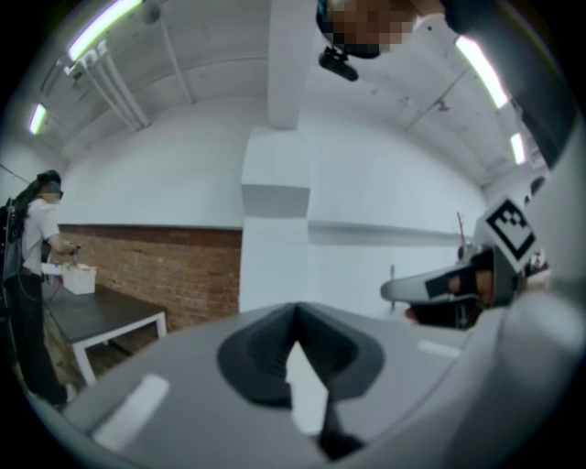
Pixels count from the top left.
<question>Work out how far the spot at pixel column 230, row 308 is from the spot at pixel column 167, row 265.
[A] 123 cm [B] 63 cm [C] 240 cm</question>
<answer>B</answer>
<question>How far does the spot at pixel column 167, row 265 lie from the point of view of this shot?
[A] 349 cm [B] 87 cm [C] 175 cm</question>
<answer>B</answer>
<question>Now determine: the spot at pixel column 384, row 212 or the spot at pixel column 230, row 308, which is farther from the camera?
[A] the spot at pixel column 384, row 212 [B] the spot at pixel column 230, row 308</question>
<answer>A</answer>
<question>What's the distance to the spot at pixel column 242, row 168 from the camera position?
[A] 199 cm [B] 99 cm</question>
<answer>B</answer>
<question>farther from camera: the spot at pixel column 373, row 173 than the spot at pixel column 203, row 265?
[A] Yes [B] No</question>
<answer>A</answer>
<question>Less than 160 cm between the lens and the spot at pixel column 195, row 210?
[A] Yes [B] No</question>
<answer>A</answer>
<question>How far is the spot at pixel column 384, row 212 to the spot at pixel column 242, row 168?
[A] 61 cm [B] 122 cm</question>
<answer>B</answer>
